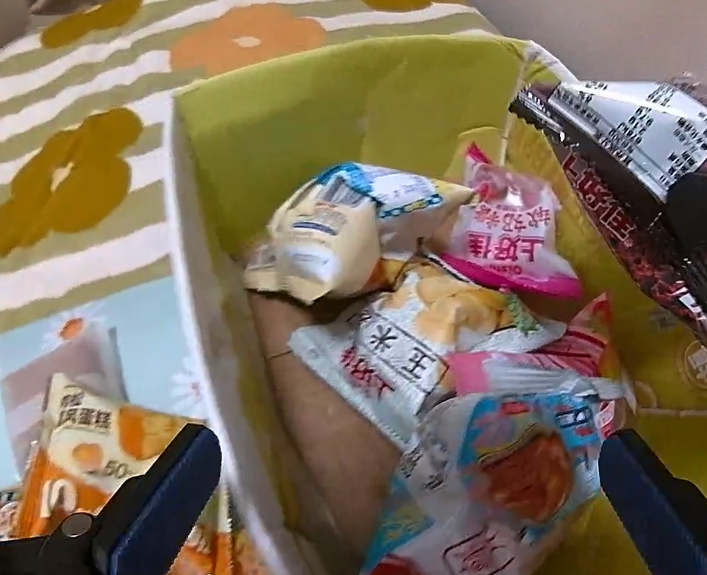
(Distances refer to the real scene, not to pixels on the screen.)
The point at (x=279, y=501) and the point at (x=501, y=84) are 29.9 cm apart.
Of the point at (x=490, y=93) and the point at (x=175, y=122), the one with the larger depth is the point at (x=490, y=93).
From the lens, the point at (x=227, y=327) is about 20.4 cm away.
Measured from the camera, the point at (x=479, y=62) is 27.9 cm away.
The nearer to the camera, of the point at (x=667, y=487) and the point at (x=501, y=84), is the point at (x=667, y=487).
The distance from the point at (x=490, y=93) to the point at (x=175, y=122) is 21.9 cm.
